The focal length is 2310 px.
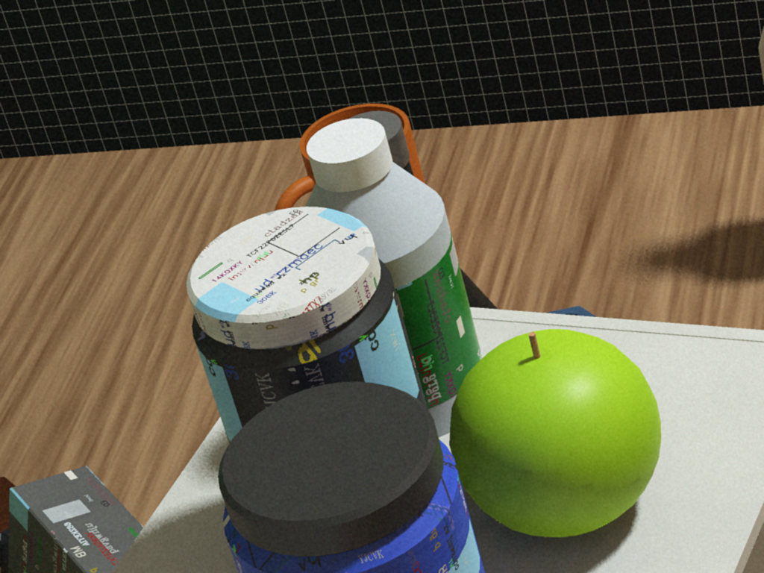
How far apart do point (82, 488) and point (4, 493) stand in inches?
5.03

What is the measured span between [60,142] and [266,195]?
0.45 m

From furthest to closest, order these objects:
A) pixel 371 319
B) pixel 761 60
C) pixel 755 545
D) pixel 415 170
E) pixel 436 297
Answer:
pixel 415 170 → pixel 761 60 → pixel 755 545 → pixel 436 297 → pixel 371 319

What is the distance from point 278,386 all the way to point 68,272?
0.75 metres

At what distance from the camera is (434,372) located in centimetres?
89.0

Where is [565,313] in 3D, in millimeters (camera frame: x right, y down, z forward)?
(106, 16, 1336)

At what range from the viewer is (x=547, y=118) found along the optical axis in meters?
1.82

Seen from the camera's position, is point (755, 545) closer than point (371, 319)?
No

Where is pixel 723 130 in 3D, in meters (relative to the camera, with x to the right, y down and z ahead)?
(0.220, -0.100, 1.487)

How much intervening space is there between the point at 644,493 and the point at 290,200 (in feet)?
1.94

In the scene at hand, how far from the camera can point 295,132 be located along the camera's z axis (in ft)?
6.19

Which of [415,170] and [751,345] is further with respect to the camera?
[415,170]

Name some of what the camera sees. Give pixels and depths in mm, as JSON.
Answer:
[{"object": "jar", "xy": [345, 487], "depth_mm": 718}]

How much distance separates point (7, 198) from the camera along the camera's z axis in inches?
63.82

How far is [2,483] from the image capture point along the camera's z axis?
3.794 feet

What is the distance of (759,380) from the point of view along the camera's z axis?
2.923ft

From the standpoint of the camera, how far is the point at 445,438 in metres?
0.91

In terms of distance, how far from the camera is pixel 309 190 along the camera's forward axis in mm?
1414
